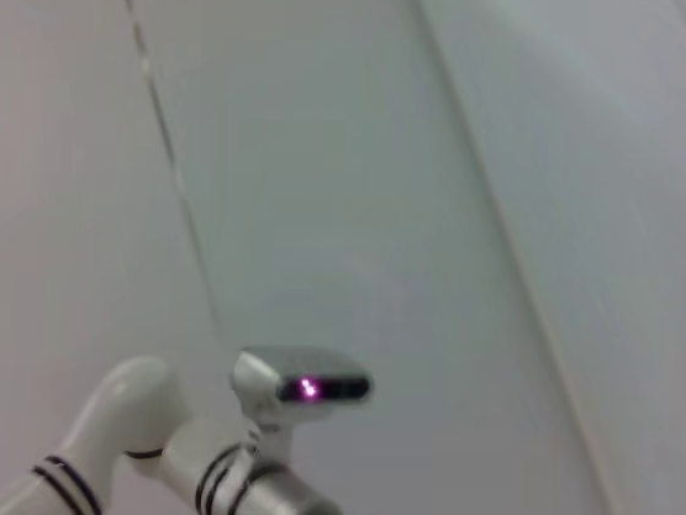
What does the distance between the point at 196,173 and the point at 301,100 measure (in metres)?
0.149

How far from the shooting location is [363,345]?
822mm

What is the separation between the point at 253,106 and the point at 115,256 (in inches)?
8.94

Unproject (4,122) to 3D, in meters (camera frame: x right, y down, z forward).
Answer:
(-0.364, -0.145, 0.820)

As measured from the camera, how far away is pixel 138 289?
80.5 centimetres

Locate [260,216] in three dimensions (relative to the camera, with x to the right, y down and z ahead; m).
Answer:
(-0.092, -0.045, 0.835)

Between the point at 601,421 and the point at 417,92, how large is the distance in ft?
1.405

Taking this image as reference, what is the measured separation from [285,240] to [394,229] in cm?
12.5

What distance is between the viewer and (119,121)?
835 mm

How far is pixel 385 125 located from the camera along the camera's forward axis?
878mm

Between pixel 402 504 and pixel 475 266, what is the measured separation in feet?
0.894

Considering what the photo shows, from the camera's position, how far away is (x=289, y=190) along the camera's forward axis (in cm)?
84.5

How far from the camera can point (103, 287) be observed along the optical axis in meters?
0.801

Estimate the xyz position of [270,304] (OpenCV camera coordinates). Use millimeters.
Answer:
(-79, 51, 818)

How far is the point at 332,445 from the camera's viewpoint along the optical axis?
31.21 inches

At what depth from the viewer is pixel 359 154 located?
0.865m

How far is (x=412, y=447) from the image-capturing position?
2.647ft

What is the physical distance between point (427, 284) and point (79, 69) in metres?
0.455
